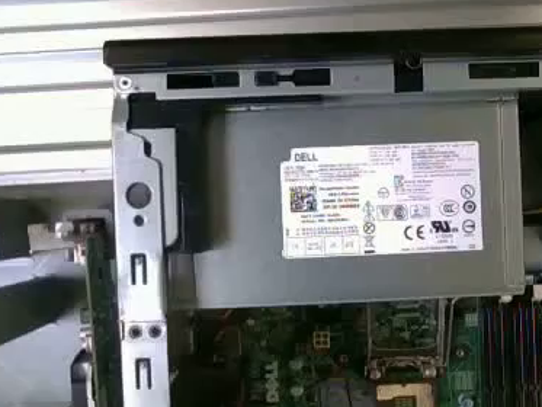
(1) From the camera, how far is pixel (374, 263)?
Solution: 22.1 cm
